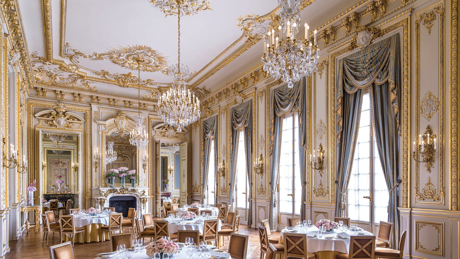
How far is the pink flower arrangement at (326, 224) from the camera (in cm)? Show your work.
Edge pixels: (316, 222), (337, 228)
Physical span ≈ 34.4 cm
Apparent span = sqrt((337 - 316)^2 + (228 - 222)^2) = 22 px
Focal length ≈ 340 px
Depth = focal length * physical span / apparent span = 340 * 34.4 / 22 = 531.6 cm
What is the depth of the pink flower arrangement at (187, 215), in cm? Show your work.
Edge pixels: (180, 214), (196, 217)
Physical span ≈ 34.3 cm
Apparent span = sqrt((196 - 180)^2 + (217 - 214)^2) = 16 px
Depth = focal length * physical span / apparent span = 340 * 34.3 / 16 = 728.9 cm
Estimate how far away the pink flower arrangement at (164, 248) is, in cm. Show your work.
Edge pixels: (146, 252), (179, 246)
Physical span ≈ 36.0 cm
Apparent span = sqrt((179 - 146)^2 + (252 - 246)^2) = 34 px
Depth = focal length * physical span / apparent span = 340 * 36.0 / 34 = 360.0 cm
